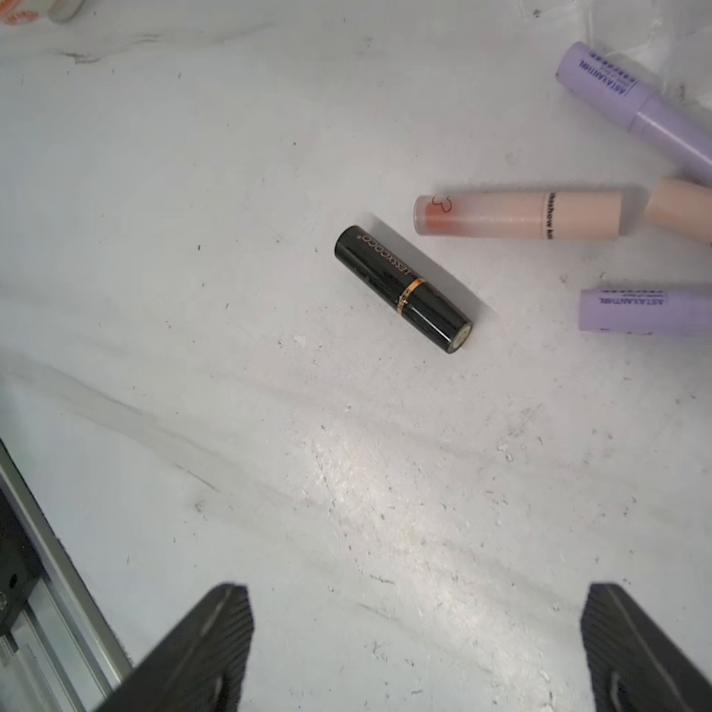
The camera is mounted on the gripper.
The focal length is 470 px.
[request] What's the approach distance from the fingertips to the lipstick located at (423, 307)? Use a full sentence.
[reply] For the fingertips to be even with the lipstick located at (423, 307), the arm must advance 14.0 cm.
